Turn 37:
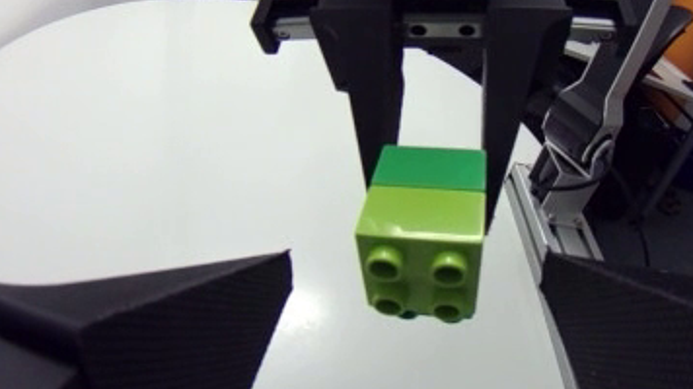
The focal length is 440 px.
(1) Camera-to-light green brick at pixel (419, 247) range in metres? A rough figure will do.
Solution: Roughly 0.10m.
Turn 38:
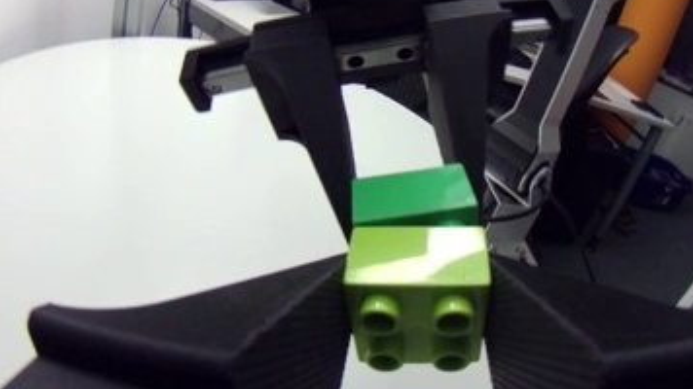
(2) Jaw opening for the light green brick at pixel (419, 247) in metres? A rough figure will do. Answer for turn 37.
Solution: Probably around 0.03m.
